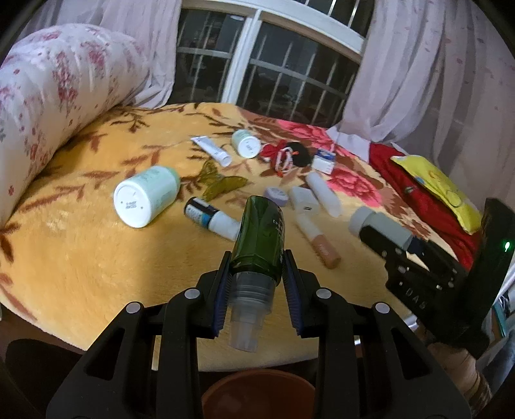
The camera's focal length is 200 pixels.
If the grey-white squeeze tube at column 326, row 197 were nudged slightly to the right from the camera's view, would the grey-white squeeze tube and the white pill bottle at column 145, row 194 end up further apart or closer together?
Further apart.

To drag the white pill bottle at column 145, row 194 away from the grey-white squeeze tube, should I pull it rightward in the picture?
No.

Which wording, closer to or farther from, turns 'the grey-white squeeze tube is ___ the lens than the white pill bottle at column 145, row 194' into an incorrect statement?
Closer to.

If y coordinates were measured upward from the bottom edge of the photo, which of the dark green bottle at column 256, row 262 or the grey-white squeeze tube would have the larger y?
The grey-white squeeze tube.

